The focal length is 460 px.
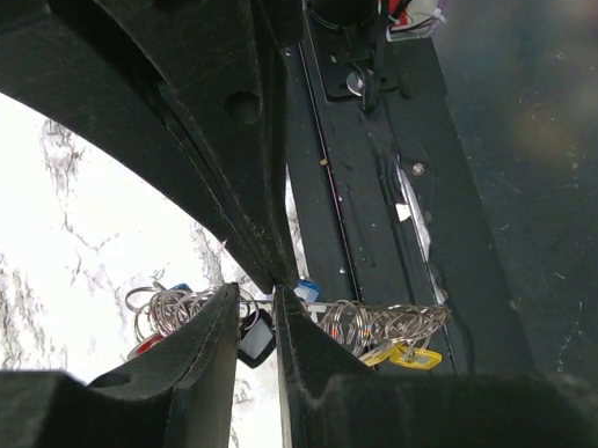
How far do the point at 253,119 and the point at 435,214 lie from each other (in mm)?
325

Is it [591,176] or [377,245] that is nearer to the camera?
[377,245]

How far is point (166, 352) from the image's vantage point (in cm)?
8.8

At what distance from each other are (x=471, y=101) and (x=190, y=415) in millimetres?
438

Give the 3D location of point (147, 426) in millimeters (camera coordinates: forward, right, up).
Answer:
(46, -16, -21)

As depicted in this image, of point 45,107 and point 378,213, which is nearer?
point 45,107

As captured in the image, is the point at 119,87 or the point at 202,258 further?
the point at 202,258

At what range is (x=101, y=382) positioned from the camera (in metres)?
0.070

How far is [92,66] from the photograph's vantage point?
7.7 cm

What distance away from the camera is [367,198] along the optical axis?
0.405m

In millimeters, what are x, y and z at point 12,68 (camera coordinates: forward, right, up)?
(72, -47, 25)

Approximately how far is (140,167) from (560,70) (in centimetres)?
47.1

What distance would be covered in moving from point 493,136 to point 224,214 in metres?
0.370

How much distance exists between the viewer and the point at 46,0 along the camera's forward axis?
0.064 meters

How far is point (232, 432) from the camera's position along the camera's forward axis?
33.6cm

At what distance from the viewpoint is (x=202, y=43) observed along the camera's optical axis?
79 millimetres

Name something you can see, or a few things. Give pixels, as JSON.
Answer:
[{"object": "blue tag", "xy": [307, 291]}, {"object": "black tag", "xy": [255, 340]}, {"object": "yellow tag", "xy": [411, 355]}]

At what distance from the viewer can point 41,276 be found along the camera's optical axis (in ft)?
1.202
